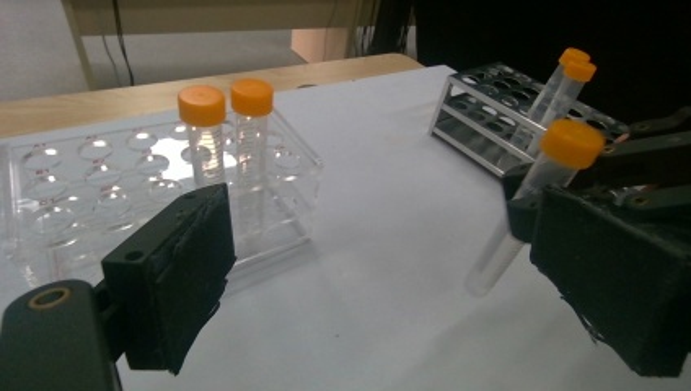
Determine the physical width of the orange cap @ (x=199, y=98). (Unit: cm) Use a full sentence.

The orange cap @ (x=199, y=98) has a width of 2.0 centimetres.

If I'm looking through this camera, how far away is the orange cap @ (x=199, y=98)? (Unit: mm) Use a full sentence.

The orange cap @ (x=199, y=98) lies at roughly 159 millimetres from the camera.

